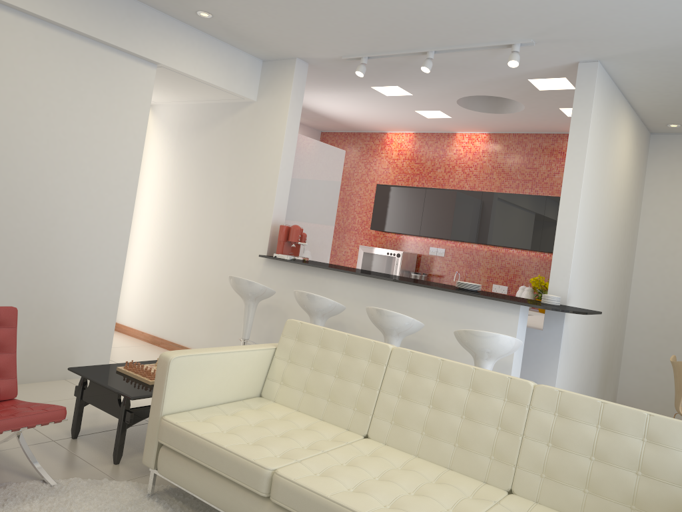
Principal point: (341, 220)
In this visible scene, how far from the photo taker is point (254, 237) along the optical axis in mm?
5904

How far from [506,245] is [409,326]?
3351 millimetres

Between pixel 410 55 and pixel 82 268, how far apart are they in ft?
11.0

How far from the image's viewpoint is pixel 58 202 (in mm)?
4647

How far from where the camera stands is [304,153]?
6.35 meters

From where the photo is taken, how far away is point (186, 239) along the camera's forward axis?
652 centimetres

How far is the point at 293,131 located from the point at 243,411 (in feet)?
10.8

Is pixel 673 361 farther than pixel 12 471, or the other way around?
pixel 673 361

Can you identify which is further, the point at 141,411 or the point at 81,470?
the point at 141,411

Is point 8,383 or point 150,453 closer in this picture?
point 150,453

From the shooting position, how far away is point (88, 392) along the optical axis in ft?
11.8

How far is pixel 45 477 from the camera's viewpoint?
302 cm

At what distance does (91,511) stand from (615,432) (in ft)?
7.91

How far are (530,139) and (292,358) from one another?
5182 mm

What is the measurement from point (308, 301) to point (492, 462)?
224cm

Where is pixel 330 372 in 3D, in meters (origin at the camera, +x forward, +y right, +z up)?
(3.37, -0.06, -0.86)

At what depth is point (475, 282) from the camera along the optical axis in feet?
25.5

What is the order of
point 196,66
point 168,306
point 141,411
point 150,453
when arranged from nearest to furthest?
1. point 150,453
2. point 141,411
3. point 196,66
4. point 168,306

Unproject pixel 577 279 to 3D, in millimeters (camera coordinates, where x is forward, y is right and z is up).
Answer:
(4855, 1950, -481)

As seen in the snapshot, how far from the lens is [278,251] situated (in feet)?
18.4

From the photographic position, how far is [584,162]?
471cm

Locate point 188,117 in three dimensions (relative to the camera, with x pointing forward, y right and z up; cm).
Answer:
(675, -174, 119)

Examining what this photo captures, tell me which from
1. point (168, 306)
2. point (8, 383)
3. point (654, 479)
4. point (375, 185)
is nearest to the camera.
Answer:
point (654, 479)
